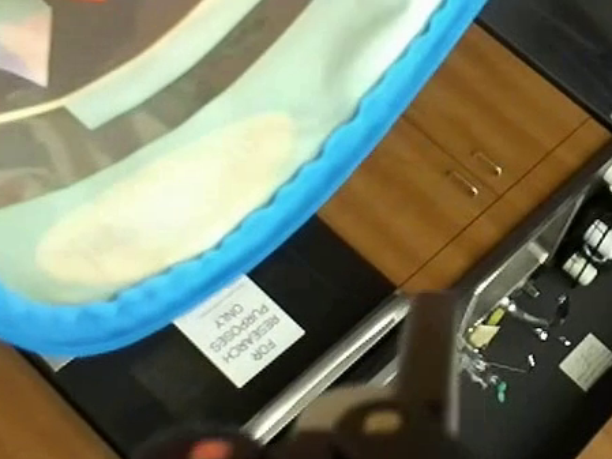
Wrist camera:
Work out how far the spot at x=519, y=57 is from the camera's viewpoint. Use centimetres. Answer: 331.0 cm
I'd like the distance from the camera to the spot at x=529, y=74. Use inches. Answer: 133.1 in
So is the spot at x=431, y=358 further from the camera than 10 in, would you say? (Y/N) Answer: N
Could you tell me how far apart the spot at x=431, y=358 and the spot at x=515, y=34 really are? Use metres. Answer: 3.267 m
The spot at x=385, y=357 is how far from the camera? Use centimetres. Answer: 282.6 cm
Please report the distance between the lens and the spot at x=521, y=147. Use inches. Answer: 126.5 in
